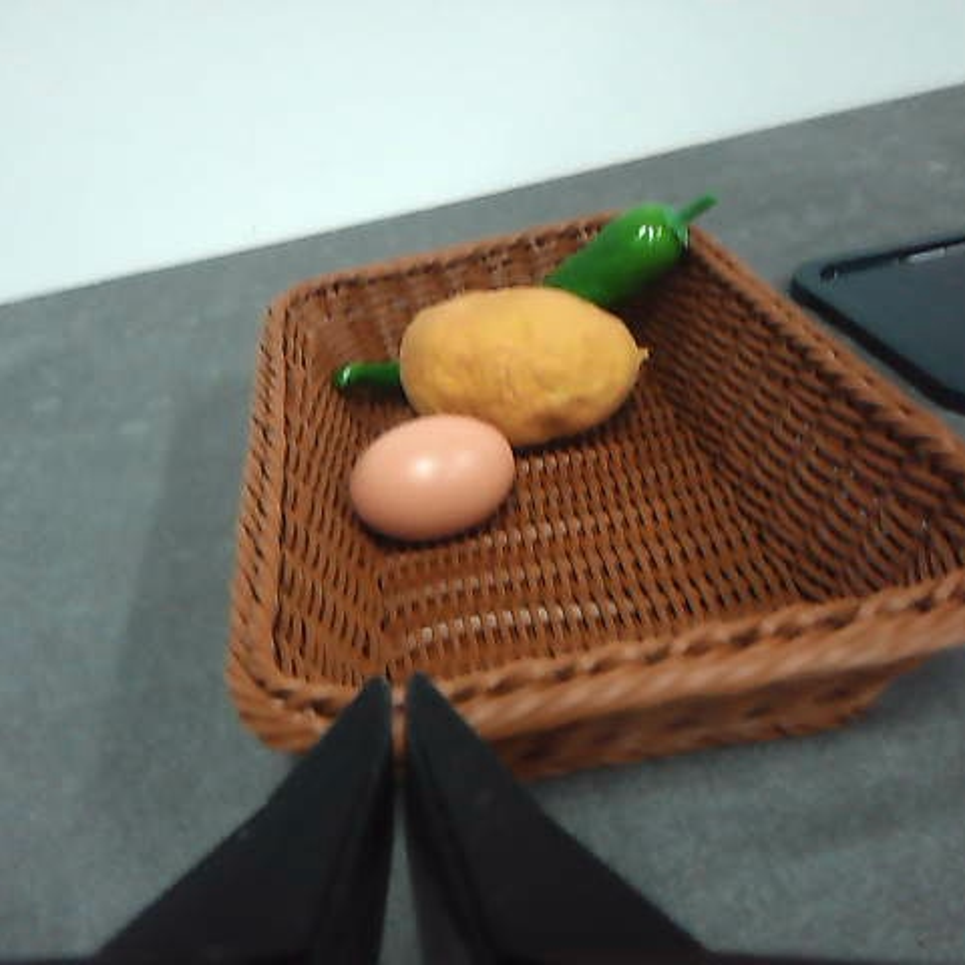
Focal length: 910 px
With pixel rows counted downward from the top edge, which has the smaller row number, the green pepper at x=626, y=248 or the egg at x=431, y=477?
the green pepper
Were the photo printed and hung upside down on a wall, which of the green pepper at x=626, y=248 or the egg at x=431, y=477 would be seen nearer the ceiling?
the egg
